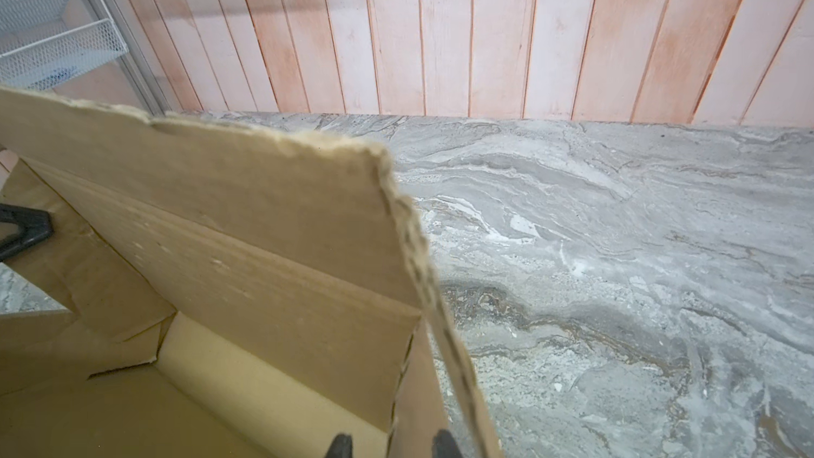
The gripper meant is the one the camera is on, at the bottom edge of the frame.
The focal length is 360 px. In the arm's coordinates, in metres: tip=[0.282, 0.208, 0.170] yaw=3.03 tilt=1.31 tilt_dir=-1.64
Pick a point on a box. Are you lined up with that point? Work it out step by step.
Box: pixel (107, 405)
Going straight down, the gripper lands at: (386, 452)
Offset right in the picture ~ -0.207 m
Offset up in the picture ~ 0.080 m
Picture right, in the arm's axes = (cos(yaw), sin(yaw)) = (cos(3.03), sin(3.03)) = (-0.994, 0.111)
Picture up, in the arm's axes = (-sin(yaw), cos(yaw)) = (-0.111, -0.994)
Move = offset right * picture right + offset up * picture up = -0.207 * (-0.994, 0.111) + 0.080 * (-0.111, -0.994) = (0.197, -0.102) m
New position = tip + move = (0.282, 0.208) + (0.197, -0.102) = (0.479, 0.106) m
Length of the move = sqrt(0.197**2 + (-0.102)**2) = 0.222 m
Lined up (within 0.02 m)? 0.222 >= 0.02, so no
